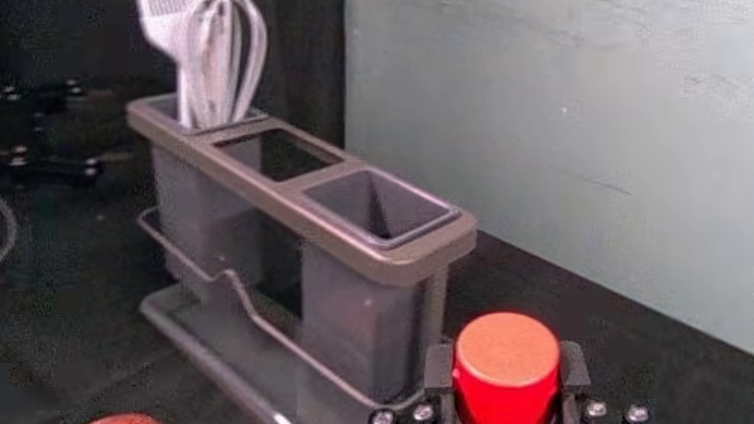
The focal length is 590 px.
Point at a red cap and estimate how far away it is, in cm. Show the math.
Position in the image: (505, 372)
Endpoints: (453, 379), (559, 379)
Span in the image = 559 - 453 = 106 px
Actual span: about 2.5 cm
Distance from the camera = focal length * actual span / span in the image = 590 * 2.5 / 106 = 13.9 cm
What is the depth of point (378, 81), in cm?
103.7
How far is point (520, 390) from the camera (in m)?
0.130
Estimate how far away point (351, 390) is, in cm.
28.7
